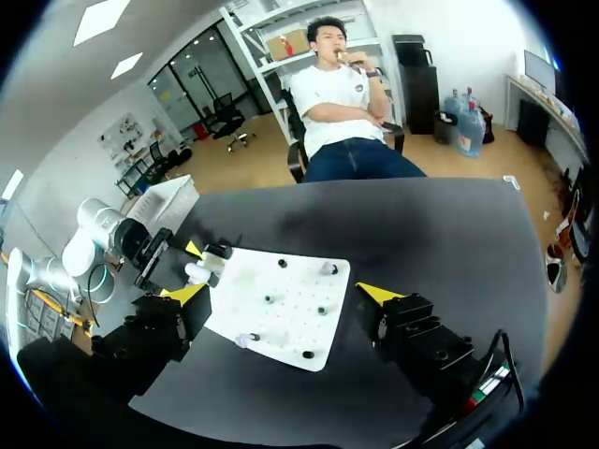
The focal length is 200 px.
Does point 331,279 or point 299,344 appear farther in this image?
point 331,279

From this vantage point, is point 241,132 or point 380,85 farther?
point 241,132

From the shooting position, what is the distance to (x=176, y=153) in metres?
3.93

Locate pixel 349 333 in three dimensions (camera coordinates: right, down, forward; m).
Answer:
(0.075, 0.143, 0.207)

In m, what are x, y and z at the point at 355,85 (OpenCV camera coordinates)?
(0.303, -0.605, 0.719)

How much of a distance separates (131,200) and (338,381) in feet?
13.42

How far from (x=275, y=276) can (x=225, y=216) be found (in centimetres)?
23.4

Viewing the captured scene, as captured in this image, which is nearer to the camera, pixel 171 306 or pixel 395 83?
pixel 171 306

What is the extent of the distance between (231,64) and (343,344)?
4329mm

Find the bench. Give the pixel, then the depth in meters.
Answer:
(440,233), 0.236 meters

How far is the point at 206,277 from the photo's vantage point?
30.0cm

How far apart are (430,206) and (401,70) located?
181.0cm

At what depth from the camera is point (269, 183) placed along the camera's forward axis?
6.290 feet

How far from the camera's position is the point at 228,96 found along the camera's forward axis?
8.566 ft

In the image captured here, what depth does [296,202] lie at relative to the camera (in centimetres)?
40.2

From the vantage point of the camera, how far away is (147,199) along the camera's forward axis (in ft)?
2.24

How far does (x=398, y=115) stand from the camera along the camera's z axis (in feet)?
5.19

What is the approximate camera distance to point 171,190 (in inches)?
25.01
